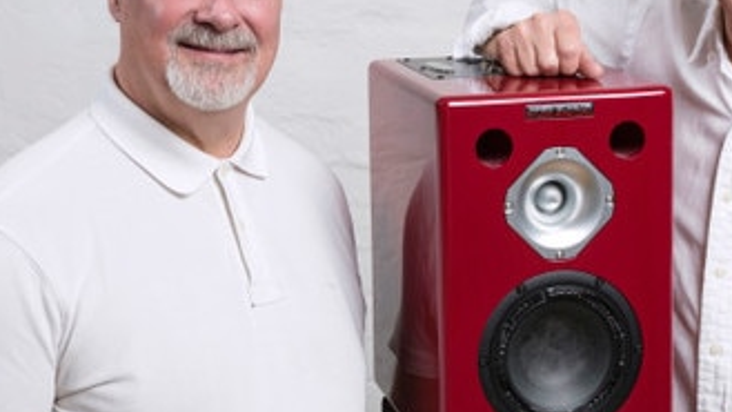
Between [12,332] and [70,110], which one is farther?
[70,110]

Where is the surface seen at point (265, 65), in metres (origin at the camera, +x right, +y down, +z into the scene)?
(-0.09, -0.12, 1.55)

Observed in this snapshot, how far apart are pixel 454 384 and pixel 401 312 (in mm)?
176

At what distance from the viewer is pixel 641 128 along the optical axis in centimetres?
148

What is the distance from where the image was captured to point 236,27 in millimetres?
1512

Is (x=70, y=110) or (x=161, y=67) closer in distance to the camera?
(x=161, y=67)

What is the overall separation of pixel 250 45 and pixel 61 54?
3.93ft

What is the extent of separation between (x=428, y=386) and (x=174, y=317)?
0.77ft

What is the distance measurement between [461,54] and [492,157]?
11.2 inches

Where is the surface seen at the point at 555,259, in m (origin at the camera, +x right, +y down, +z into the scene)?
(0.16, 0.04, 1.48)

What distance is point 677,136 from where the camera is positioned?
166 cm

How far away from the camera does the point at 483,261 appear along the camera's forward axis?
1.47m

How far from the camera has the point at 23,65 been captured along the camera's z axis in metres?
2.68

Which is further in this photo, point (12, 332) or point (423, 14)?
point (423, 14)

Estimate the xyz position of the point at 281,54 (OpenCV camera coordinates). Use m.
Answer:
(-0.12, -0.22, 2.57)

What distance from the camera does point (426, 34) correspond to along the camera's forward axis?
2.54 meters

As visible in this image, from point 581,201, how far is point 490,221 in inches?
3.2

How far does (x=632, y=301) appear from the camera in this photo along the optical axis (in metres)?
1.50

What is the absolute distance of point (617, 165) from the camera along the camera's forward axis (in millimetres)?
1473

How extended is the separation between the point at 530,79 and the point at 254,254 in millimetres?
284

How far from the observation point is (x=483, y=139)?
146 centimetres
